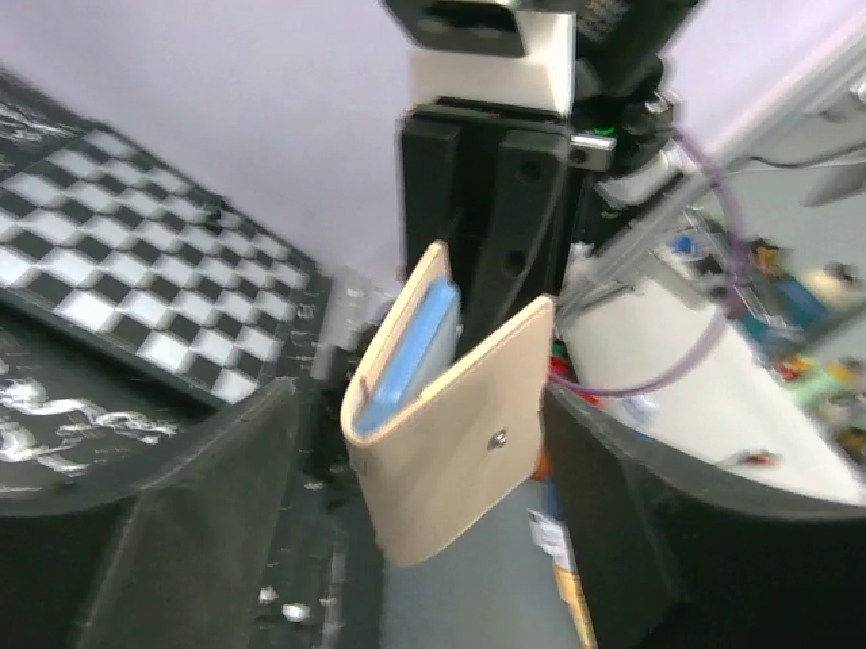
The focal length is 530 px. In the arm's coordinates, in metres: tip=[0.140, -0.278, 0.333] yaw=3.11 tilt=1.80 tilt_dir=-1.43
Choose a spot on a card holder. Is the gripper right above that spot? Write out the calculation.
Card holder: at (458, 449)
Spot straight below the gripper: (416, 393)
Offset right in the image ~ 0.025 m
Offset up in the image ~ 0.003 m
Image right, in the arm's axes = (cos(yaw), sin(yaw)) = (cos(3.11), sin(3.11)) = (-1.000, 0.032)
Image up, in the arm's axes = (-sin(yaw), cos(yaw)) = (-0.032, -1.000)
Move = offset right * image right + offset up * image up = 0.025 * (-1.000, 0.032) + 0.003 * (-0.032, -1.000) = (-0.025, -0.002) m
Goal = tip + move = (0.140, -0.278) + (-0.025, -0.002) = (0.115, -0.280) m
Distance to move = sqrt((-0.025)**2 + (-0.002)**2) = 0.025 m
Lined up (within 0.02 m)? 0.025 >= 0.02, so no
